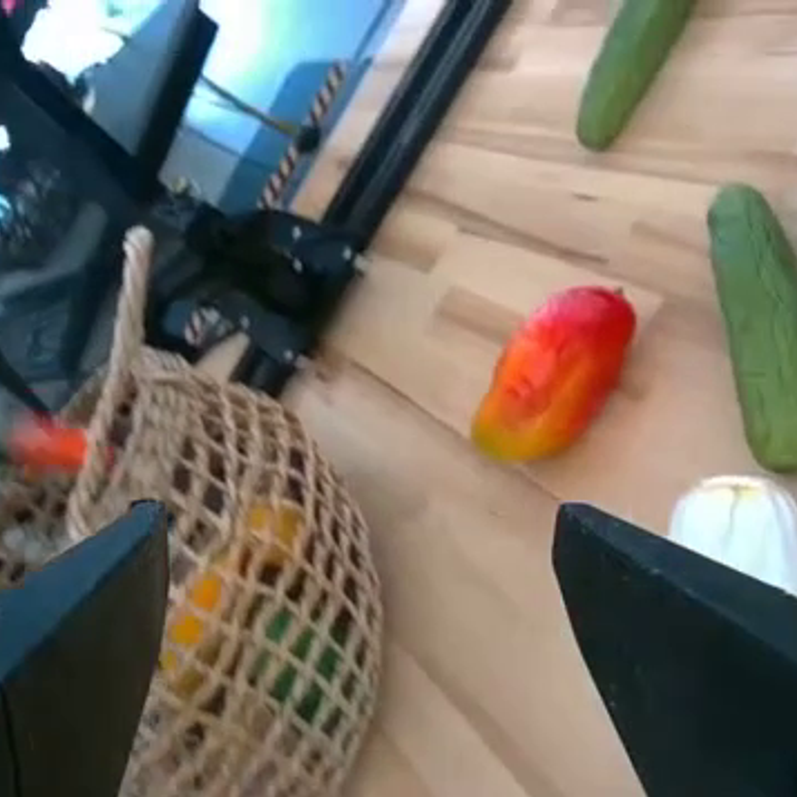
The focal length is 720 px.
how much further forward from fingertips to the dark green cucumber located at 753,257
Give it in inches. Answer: 10.6in.
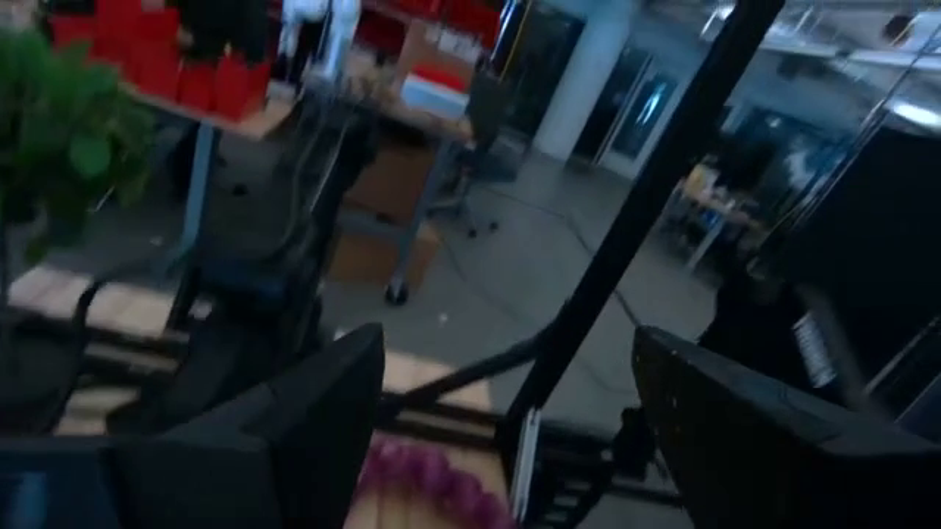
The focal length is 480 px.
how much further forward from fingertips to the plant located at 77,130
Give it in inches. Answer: 11.2in.
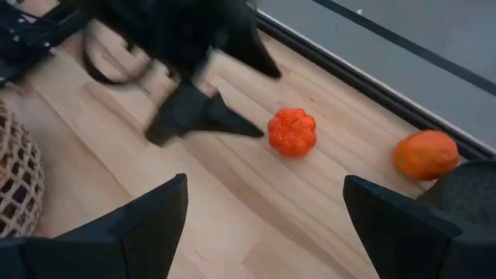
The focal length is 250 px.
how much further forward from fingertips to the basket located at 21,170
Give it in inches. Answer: 8.8in.
